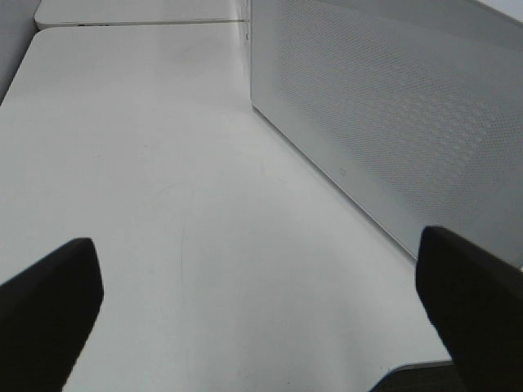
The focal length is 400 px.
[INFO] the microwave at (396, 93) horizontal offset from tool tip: Right: 11.6 cm.
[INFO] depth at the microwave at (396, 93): 33.4 cm.
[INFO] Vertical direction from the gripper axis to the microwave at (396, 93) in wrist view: Up.
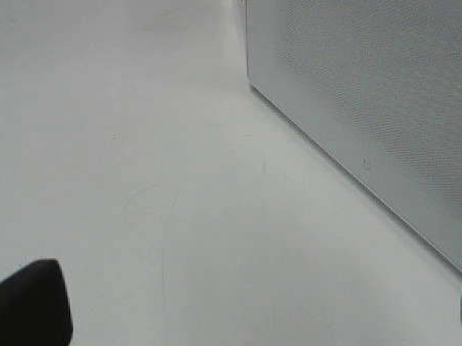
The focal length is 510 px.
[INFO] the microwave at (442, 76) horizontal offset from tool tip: Right: 11.2 cm.
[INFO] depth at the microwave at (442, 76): 31.9 cm.
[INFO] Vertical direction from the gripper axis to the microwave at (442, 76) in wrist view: Up.
